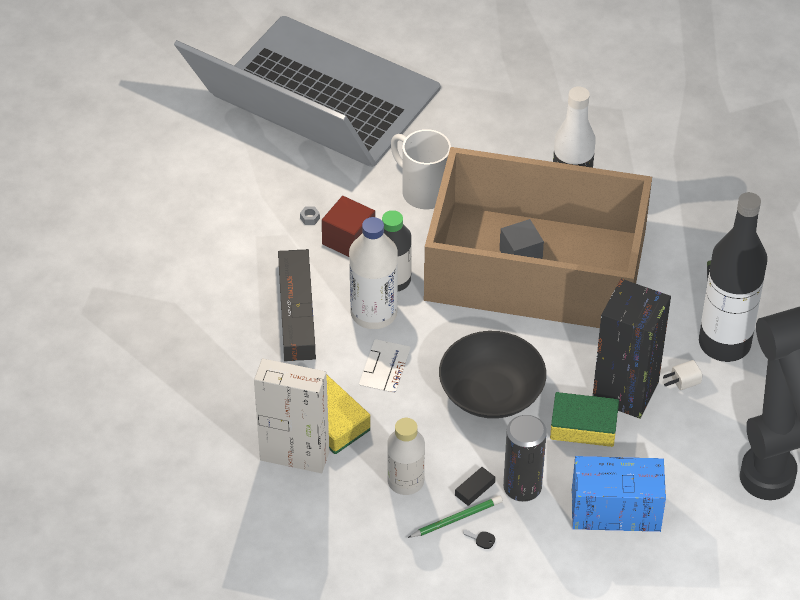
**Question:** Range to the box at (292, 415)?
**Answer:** Close to 3.09 meters.

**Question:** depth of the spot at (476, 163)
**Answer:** Roughly 3.41 meters from the viewpoint.

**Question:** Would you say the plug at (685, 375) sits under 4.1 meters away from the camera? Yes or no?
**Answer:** Yes.

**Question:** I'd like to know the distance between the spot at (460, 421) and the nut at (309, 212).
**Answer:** Estimated: 0.45 meters.

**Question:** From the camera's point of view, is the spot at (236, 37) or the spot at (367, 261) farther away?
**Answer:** The farther one is the spot at (236, 37).

